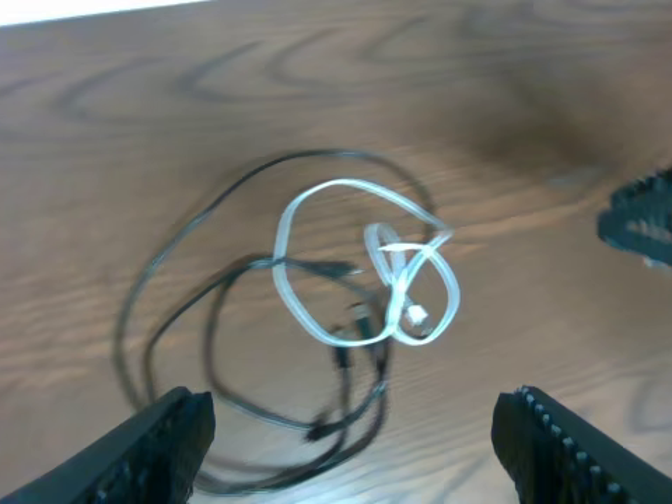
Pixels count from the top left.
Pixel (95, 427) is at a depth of 36.6 cm.
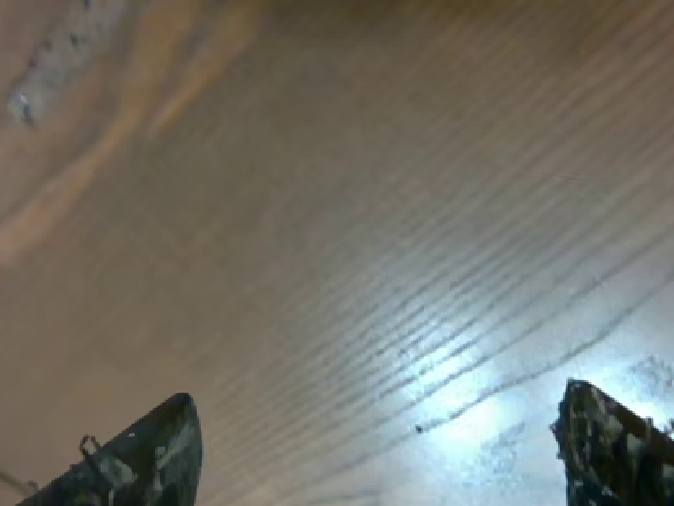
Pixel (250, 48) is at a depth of 19.3 cm.
